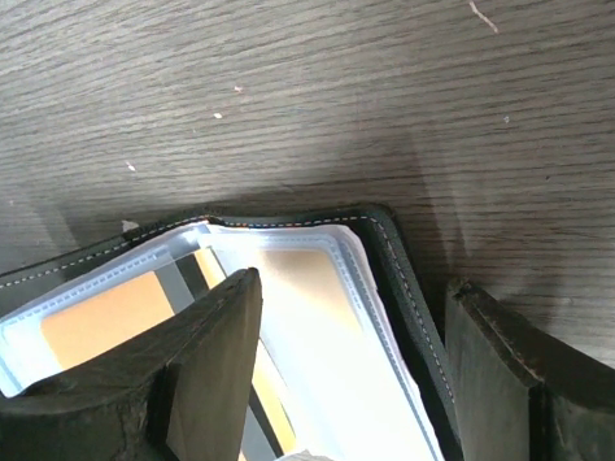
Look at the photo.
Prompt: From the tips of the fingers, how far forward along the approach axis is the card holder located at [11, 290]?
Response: 1.9 centimeters

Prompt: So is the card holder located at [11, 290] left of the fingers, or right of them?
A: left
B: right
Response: A

